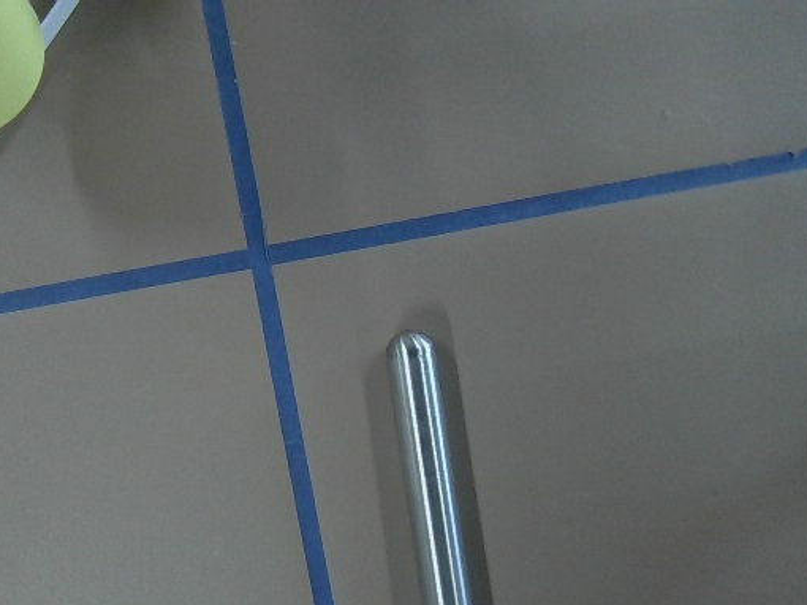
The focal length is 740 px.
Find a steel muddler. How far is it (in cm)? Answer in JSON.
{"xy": [442, 555], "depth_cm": 36.0}
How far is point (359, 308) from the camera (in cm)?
36.2
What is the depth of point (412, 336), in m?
0.353
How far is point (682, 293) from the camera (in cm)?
36.3
